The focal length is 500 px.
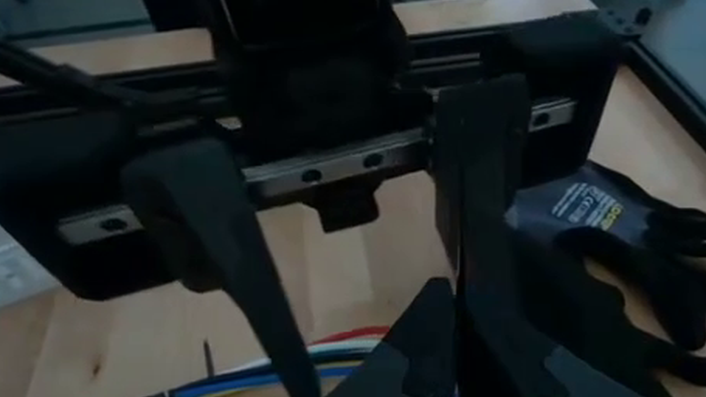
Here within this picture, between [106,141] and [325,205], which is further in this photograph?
[325,205]

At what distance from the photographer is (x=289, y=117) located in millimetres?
159

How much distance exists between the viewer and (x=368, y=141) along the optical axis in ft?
0.547

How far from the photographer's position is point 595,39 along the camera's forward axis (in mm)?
147

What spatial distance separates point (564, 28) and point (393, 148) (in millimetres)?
65

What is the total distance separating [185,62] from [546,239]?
41.7 cm

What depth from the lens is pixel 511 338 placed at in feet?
0.238

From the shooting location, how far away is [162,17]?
818 millimetres

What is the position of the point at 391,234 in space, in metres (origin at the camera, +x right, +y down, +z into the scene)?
(0.030, 0.027, 0.375)

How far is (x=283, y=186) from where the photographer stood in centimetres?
16.5

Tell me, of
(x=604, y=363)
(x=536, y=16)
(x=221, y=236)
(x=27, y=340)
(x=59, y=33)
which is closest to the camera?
(x=221, y=236)

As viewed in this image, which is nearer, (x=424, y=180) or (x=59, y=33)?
(x=424, y=180)

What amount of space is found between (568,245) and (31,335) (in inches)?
14.23

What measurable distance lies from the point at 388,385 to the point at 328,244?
12.40 inches

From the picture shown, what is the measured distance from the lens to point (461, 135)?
0.139 m

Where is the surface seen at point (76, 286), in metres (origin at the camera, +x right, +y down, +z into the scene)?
(-0.086, 0.028, 0.166)

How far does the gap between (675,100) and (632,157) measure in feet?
0.277

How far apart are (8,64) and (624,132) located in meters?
0.521

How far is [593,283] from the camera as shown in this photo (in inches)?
11.94

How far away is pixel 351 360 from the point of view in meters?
0.310

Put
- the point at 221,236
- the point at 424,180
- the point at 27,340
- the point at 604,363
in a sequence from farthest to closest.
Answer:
the point at 424,180 → the point at 27,340 → the point at 604,363 → the point at 221,236

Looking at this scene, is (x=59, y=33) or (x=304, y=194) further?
(x=59, y=33)

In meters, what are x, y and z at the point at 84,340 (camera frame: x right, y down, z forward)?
(-0.172, 0.092, 0.341)
